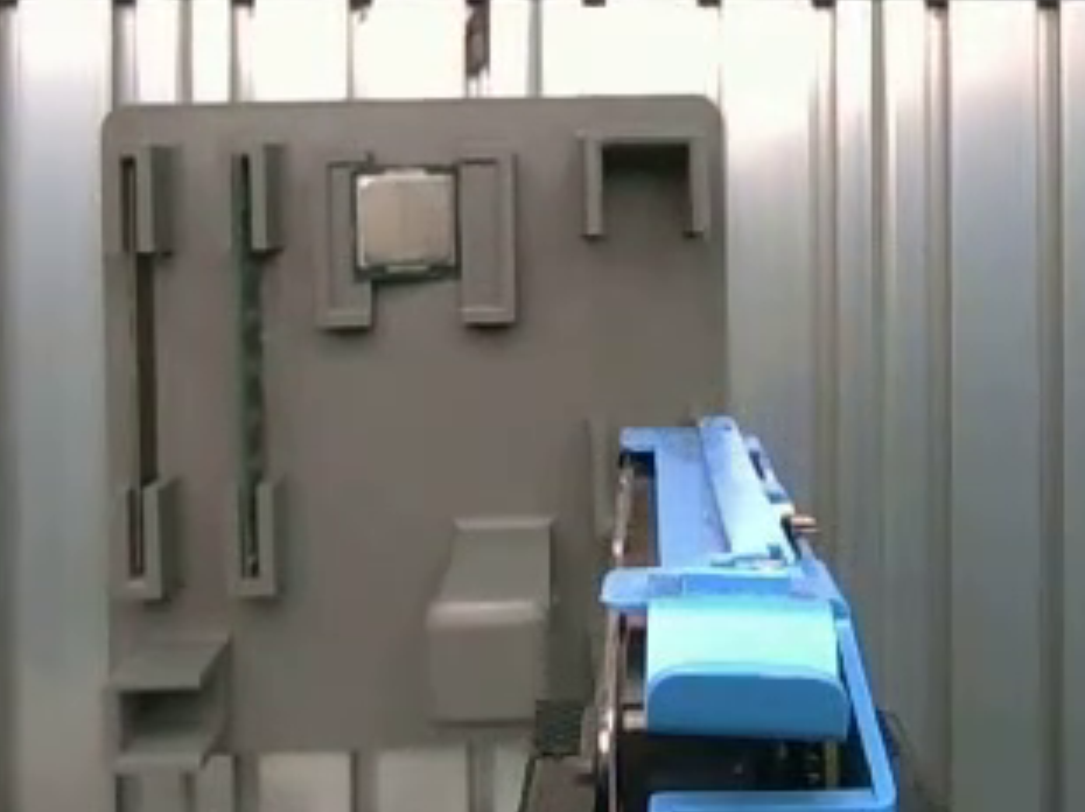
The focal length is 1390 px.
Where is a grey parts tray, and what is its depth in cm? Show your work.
Location: (393, 323)
Endpoints: (411, 104), (423, 741)
Span in pixels = sqrt((423 - 411)**2 + (741 - 104)**2) = 637 px
True span ~ 21.4 cm
Distance from the camera = focal length * true span / span in pixels = 1390 * 21.4 / 637 = 46.7 cm
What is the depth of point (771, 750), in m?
0.121
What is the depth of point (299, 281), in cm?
46.1
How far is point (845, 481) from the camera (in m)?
0.480
